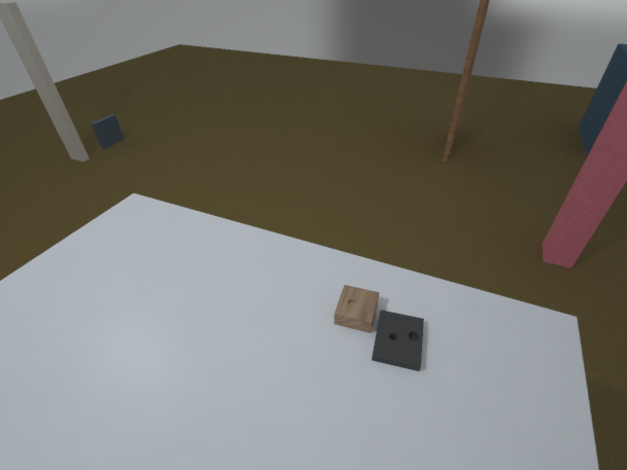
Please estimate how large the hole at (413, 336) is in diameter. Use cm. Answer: 1.6
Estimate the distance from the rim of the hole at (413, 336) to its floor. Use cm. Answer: 1.0
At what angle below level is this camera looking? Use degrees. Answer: 40
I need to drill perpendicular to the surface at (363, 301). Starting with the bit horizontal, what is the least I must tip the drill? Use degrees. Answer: 90
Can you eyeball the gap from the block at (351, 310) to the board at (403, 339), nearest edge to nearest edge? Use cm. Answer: 0.7
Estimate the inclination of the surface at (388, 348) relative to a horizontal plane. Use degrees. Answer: 0
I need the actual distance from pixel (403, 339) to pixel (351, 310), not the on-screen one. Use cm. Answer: 9.0
